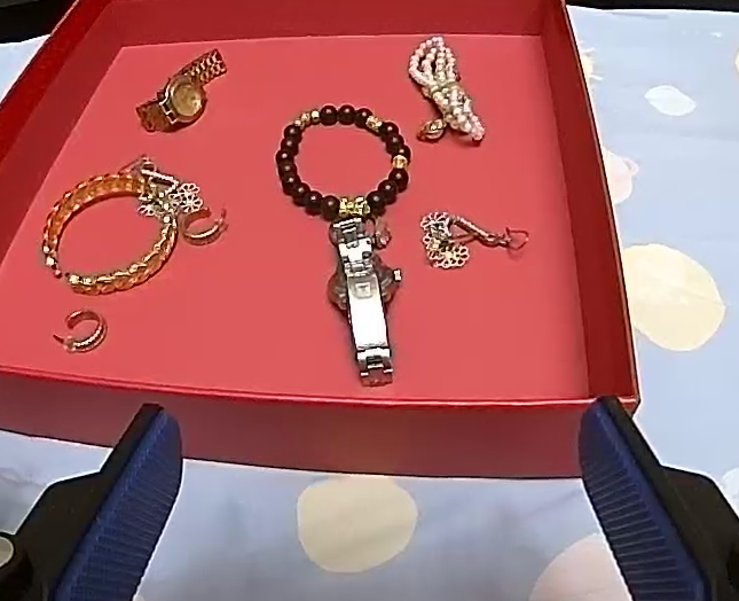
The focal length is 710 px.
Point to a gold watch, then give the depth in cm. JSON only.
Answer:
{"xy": [179, 95], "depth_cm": 31.2}

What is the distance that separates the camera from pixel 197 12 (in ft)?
1.142

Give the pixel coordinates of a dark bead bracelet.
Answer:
[340,157]

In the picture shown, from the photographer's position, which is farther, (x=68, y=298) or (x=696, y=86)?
(x=696, y=86)

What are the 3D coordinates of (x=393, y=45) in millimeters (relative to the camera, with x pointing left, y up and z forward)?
(-12, 130, 344)

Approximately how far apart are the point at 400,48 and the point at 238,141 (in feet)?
0.327

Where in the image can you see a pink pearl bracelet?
(442, 88)

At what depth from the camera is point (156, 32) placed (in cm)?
35.9

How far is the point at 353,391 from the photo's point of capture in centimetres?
22.8

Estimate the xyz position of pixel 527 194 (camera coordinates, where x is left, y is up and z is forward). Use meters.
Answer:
(-0.063, 0.042, 0.273)

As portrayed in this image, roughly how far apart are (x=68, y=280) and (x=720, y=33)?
1.140 feet

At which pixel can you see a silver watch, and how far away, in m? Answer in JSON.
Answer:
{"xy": [368, 297], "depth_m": 0.227}

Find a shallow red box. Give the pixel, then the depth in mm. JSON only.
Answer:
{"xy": [259, 428], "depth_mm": 195}

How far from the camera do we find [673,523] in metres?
0.084

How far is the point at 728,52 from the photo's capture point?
1.057ft

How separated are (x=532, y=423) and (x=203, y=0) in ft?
0.926

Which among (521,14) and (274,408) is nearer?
(274,408)

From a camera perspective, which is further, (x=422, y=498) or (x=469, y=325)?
(x=469, y=325)

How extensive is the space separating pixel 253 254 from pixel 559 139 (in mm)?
136

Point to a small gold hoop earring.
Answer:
(79,332)

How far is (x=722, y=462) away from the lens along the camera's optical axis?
0.199 metres

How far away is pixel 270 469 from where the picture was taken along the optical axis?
0.214 metres

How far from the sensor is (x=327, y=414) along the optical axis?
0.611ft
